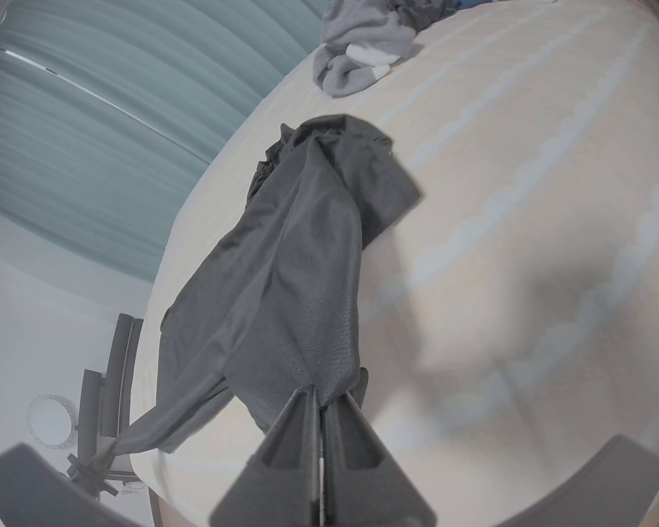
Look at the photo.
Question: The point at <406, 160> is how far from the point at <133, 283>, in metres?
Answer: 2.815 m

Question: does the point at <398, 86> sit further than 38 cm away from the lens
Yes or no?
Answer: no

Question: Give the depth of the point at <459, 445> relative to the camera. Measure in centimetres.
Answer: 7.3 cm

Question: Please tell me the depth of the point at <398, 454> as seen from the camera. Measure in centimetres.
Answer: 8.7 cm

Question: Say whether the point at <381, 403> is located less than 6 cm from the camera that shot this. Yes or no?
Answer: no

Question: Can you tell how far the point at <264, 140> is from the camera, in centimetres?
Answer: 45.6 cm

